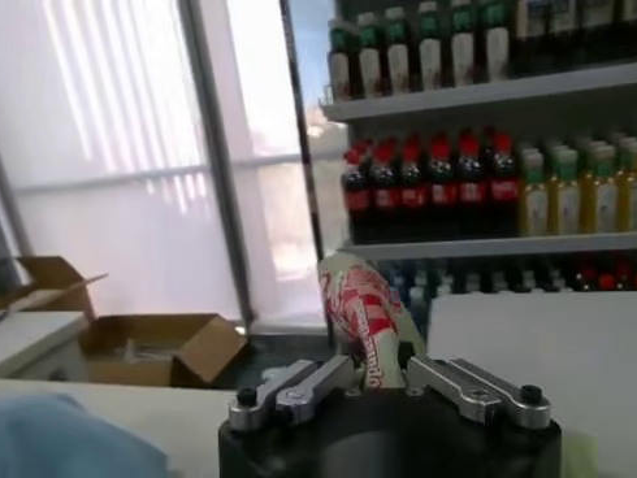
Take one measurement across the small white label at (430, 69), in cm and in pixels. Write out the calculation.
Actual size ≈ 10.6 cm
Edge pixels: (430, 39), (430, 88)
Size in pixels = 88 - 39 = 49 px
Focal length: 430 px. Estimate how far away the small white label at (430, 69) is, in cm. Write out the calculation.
Distance = focal length · actual size / size in pixels = 430 · 10.6 / 49 = 93.0 cm
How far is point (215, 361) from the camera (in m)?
1.785
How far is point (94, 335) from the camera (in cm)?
213.8
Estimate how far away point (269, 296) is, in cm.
206.0
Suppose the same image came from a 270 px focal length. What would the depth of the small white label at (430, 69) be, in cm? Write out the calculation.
Distance = focal length · actual size / size in pixels = 270 · 10.6 / 49 = 58.4 cm
